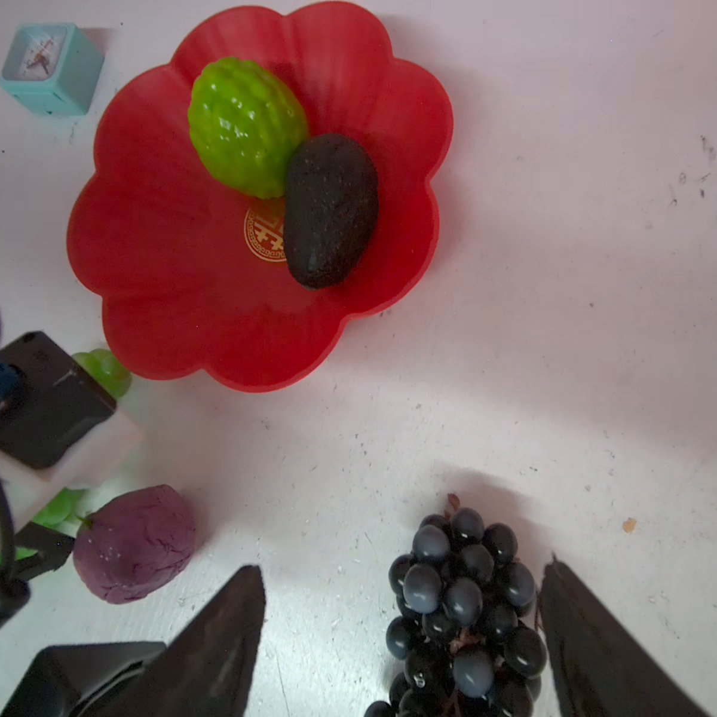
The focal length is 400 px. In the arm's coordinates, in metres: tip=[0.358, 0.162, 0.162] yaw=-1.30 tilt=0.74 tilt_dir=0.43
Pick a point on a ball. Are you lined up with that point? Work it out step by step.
Ball: pixel (245, 126)
Going straight down, the gripper lands at: (442, 527)
Error right in the picture ≈ -0.118 m
Error up in the picture ≈ 0.218 m
Picture right, in the arm's axes = (cos(yaw), sin(yaw)) = (cos(-1.30), sin(-1.30)) = (0.267, -0.964)
Picture up, in the arm's axes = (-sin(yaw), cos(yaw)) = (0.964, 0.267)
Move = error right × picture right + error up × picture up = -0.118 × (0.267, -0.964) + 0.218 × (0.964, 0.267) = (0.179, 0.172) m
Target = tip + move = (0.358, 0.162) + (0.179, 0.172) = (0.537, 0.334) m
Distance to move = √(0.179² + 0.172²) = 0.248 m
Lined up (within 0.02 m)? 0.248 ≥ 0.02, so no
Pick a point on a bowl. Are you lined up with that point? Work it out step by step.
Bowl: pixel (163, 248)
Going straight down, the gripper lands at: (442, 527)
Error right in the picture ≈ -0.208 m
Error up in the picture ≈ 0.174 m
Picture right, in the arm's axes = (cos(yaw), sin(yaw)) = (cos(-1.30), sin(-1.30)) = (0.267, -0.964)
Picture up, in the arm's axes = (-sin(yaw), cos(yaw)) = (0.964, 0.267)
Move = error right × picture right + error up × picture up = -0.208 × (0.267, -0.964) + 0.174 × (0.964, 0.267) = (0.112, 0.247) m
Target = tip + move = (0.358, 0.162) + (0.112, 0.247) = (0.470, 0.409) m
Distance to move = √(0.112² + 0.247²) = 0.271 m
Lined up (within 0.02 m)? 0.271 ≥ 0.02, so no
